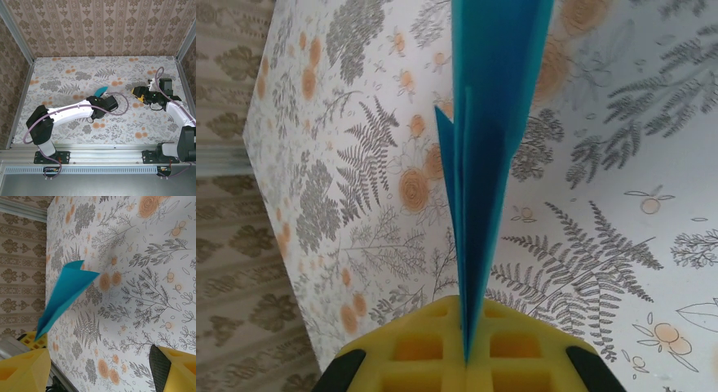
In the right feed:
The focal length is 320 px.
The z-distance from the camera to the paper plane seen at <494, 123> is 2.8 inches.
Looking through the camera, pixel <219, 306> is about 19.7 inches away.
By my estimate, pixel <376, 338> is 2.7 inches from the camera.
Pixel <315, 202> is farther from the camera than pixel <691, 130> by 11.0 inches.
